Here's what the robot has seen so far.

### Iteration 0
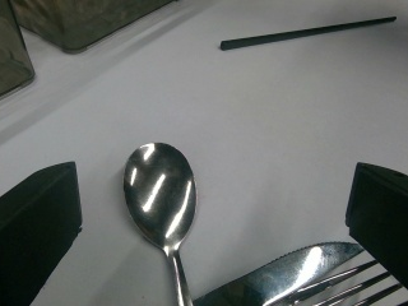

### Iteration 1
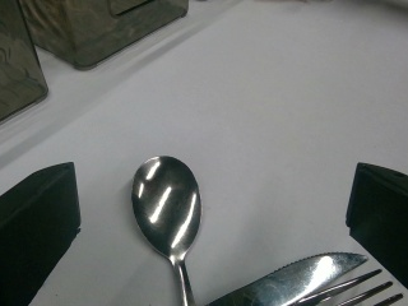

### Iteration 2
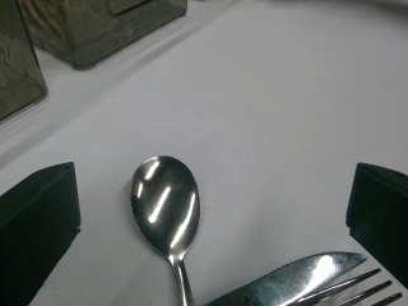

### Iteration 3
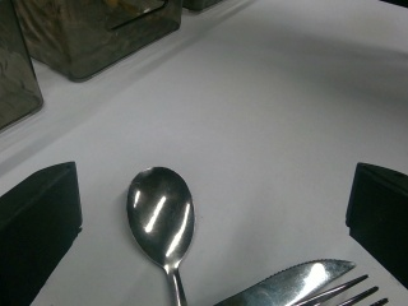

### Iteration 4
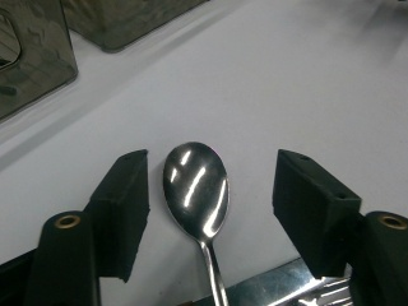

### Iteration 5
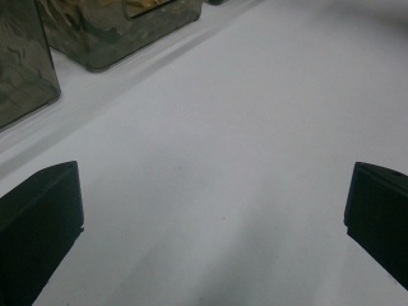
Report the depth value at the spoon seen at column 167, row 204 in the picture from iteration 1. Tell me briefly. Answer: About 13.8 centimetres.
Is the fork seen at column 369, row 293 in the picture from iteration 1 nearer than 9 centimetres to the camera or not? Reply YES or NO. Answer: NO
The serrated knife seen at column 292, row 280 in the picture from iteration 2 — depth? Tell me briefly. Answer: Maybe 12.8 centimetres.
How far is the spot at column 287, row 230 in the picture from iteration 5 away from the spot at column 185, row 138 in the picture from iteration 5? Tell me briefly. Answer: Close to 8.2 centimetres.
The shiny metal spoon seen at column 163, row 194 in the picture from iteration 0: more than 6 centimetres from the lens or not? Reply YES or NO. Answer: YES
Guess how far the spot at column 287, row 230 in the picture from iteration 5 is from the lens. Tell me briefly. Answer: About 15.0 centimetres from the camera.
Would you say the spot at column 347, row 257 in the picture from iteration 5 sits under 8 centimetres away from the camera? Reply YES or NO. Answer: NO
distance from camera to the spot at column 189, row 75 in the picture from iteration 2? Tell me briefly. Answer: The spot at column 189, row 75 in the picture from iteration 2 sits about 22.6 centimetres away.
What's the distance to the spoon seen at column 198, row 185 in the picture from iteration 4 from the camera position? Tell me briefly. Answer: 14.5 centimetres from the camera.
